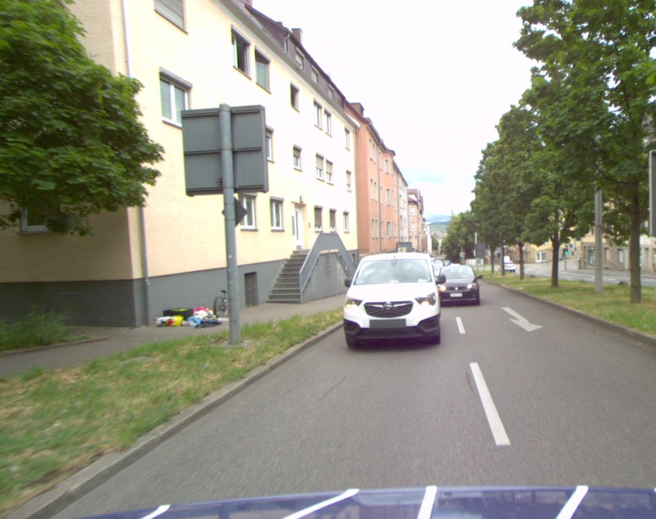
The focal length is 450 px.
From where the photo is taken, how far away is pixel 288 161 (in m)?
20.5

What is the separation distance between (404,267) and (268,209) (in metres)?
10.3

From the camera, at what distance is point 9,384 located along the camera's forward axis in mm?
7072

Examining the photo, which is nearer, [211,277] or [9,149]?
[9,149]

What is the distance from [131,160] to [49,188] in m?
1.64

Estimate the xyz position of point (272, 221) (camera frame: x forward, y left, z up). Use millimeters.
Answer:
(19294, 1983, 1544)

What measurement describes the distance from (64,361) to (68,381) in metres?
2.02

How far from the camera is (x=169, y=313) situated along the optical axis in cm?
1278

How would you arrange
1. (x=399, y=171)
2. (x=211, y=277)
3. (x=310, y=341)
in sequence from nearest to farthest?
(x=310, y=341), (x=211, y=277), (x=399, y=171)

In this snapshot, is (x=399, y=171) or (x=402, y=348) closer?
(x=402, y=348)

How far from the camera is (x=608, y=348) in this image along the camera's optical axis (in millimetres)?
6650

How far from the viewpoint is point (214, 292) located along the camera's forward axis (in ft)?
48.6

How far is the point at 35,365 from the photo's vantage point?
8927mm

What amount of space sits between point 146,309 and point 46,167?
188 inches

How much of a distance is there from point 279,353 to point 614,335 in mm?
6410

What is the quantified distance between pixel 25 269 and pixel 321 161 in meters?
15.2

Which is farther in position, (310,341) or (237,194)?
(310,341)

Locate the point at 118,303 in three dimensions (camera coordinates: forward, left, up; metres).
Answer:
(11.71, 4.56, -1.01)

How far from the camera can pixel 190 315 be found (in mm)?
12378

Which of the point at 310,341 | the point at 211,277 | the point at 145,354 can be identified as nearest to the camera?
the point at 145,354

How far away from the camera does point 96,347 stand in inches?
400

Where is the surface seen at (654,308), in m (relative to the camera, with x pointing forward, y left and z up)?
(9.96, -8.46, -1.27)

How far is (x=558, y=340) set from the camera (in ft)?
25.9
